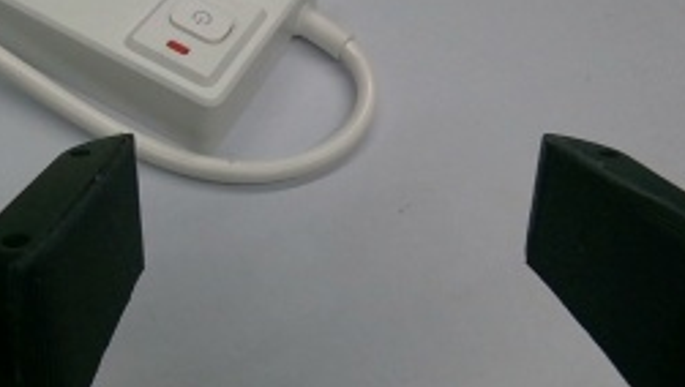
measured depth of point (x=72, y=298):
74 mm
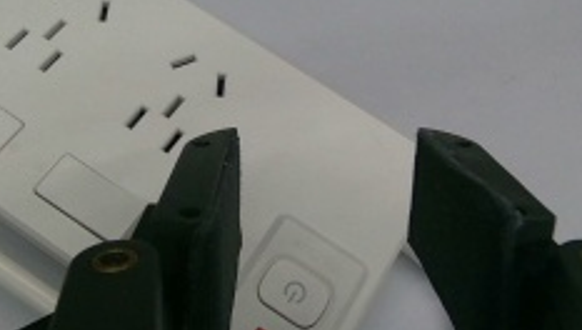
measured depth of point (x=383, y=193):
157 mm
